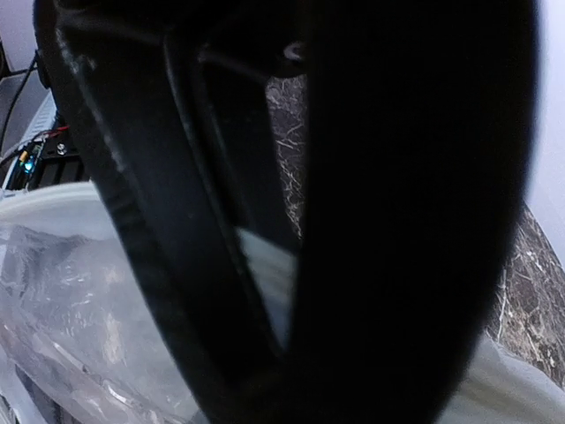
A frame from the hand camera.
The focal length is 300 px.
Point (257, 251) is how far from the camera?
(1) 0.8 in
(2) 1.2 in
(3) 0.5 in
2
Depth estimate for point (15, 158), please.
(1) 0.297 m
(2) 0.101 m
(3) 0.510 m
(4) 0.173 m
1
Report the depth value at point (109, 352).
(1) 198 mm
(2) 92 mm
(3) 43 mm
1
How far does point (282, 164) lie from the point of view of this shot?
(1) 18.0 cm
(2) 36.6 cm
2
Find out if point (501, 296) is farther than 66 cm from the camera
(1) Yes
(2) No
2
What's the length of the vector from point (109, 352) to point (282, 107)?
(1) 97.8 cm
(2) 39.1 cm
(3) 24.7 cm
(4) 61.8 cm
2
